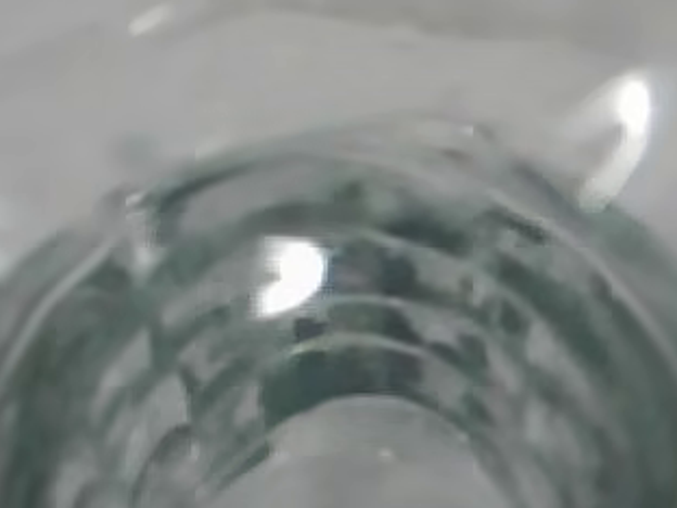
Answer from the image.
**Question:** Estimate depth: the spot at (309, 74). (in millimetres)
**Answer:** The camera is 426 millimetres from the spot at (309, 74).

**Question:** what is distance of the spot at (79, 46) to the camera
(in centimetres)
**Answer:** Somewhere near 43.5 centimetres.

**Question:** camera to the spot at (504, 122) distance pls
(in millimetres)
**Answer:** Looks like 399 millimetres.

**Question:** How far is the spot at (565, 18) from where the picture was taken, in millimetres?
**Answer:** Roughly 447 millimetres from the viewpoint.

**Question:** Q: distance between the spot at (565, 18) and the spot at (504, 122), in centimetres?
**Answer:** Just about 7.5 centimetres.

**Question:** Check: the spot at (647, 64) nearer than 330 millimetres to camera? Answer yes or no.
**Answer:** No

